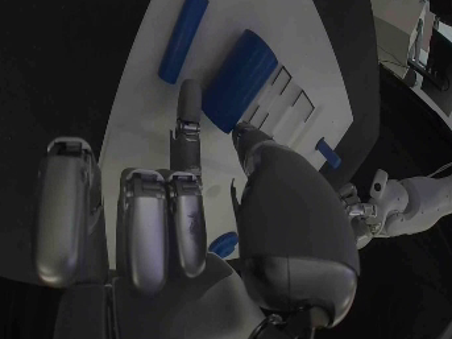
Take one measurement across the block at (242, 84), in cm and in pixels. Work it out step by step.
Real span ≈ 3.1 cm
Endpoints: (219, 69), (256, 94)
Apparent span = √((256 - 219)² + (94 - 69)²) = 45 px
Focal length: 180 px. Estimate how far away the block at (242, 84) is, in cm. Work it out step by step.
Depth = focal length × real span / apparent span = 180 × 3.1 / 45 = 12.4 cm
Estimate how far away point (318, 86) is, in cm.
19.6
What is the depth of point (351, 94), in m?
0.244
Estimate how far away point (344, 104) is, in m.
0.249
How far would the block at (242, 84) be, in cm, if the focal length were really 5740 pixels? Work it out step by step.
Depth = focal length × real span / apparent span = 5740 × 3.1 / 45 = 395.4 cm
